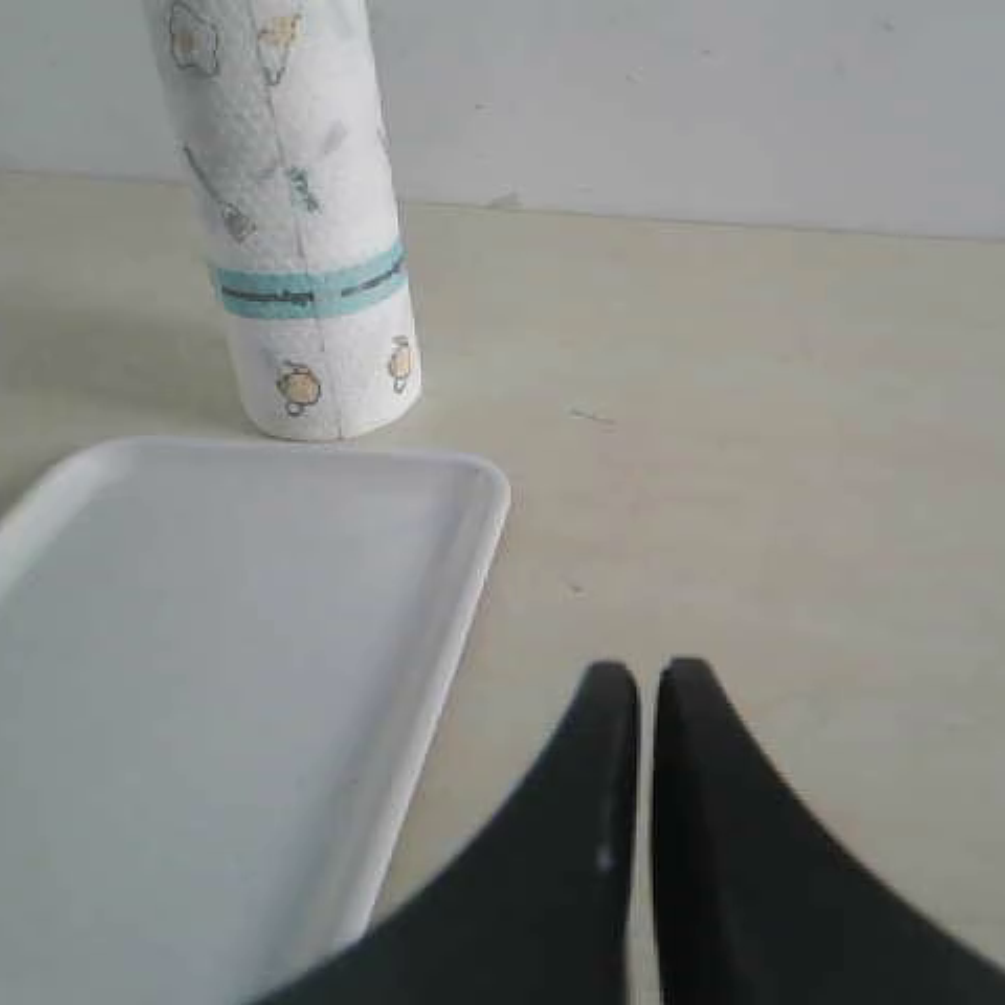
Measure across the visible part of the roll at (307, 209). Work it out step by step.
True size ≈ 7.6 cm
Endpoints: (206, 226), (394, 195)
Apparent size = √((394 - 206)² + (226 - 195)²) = 191 px
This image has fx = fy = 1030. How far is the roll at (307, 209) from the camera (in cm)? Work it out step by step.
Depth = focal length · true size / apparent size = 1030 · 7.6 / 191 = 41.0 cm
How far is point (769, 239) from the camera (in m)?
0.654
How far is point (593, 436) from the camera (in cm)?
47.2
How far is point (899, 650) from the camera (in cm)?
36.2
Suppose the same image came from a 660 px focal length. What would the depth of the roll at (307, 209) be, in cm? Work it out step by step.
Depth = focal length · true size / apparent size = 660 · 7.6 / 191 = 26.3 cm
